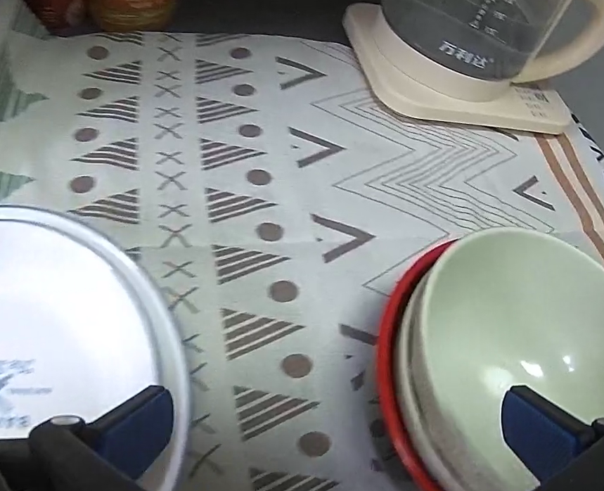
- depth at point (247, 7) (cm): 46
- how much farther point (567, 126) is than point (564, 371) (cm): 23
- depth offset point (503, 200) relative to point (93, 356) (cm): 15
